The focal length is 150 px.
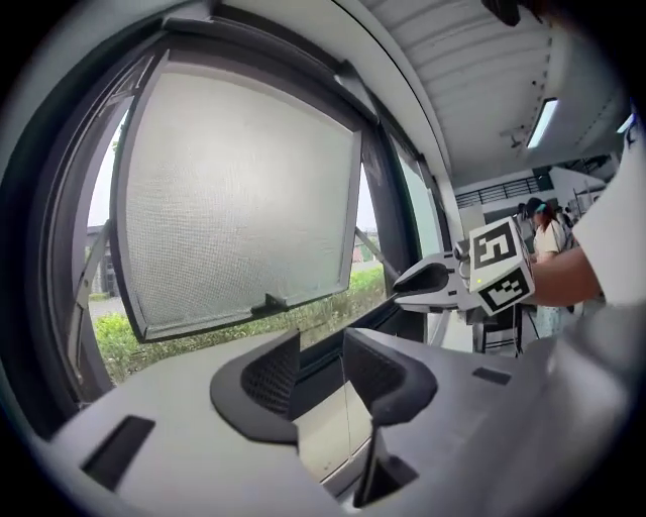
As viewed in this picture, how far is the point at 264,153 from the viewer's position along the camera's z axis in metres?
0.39

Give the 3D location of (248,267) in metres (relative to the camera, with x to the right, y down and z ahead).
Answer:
(-0.223, 0.030, 0.441)

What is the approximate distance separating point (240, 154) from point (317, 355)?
0.52 meters

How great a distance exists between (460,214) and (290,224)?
10.509 feet

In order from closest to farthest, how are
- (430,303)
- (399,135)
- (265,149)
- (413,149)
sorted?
1. (430,303)
2. (265,149)
3. (399,135)
4. (413,149)

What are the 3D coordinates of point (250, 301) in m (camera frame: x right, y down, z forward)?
(-0.230, 0.144, 0.460)

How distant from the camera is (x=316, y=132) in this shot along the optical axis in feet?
1.57

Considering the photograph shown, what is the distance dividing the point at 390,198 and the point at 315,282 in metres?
0.45

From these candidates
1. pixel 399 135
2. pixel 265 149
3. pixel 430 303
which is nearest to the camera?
pixel 430 303

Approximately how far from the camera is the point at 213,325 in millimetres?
363

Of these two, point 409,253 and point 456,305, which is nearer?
point 456,305

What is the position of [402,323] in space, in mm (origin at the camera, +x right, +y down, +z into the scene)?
(283, 233, 474)

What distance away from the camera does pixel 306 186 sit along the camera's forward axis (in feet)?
1.68

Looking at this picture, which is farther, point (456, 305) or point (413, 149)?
point (413, 149)

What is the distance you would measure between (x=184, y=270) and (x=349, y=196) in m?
0.67

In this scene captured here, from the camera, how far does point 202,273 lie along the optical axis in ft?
1.16

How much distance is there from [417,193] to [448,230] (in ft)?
5.62

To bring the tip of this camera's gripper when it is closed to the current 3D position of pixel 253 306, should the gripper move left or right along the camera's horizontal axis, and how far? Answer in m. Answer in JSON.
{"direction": "left", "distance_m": 0.231}

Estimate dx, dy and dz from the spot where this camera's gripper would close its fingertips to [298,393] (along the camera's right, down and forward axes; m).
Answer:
(-0.043, 0.149, 0.071)

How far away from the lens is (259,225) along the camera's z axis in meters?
0.44

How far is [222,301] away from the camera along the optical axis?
0.40 metres

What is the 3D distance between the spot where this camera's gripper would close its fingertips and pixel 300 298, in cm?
48.4

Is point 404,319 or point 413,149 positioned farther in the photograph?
point 413,149

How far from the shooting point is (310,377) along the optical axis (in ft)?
0.65

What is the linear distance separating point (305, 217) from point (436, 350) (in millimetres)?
530

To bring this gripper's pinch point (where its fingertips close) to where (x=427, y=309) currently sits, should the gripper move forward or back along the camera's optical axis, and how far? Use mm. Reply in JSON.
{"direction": "forward", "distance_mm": 79}

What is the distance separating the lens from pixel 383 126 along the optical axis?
53.8 cm
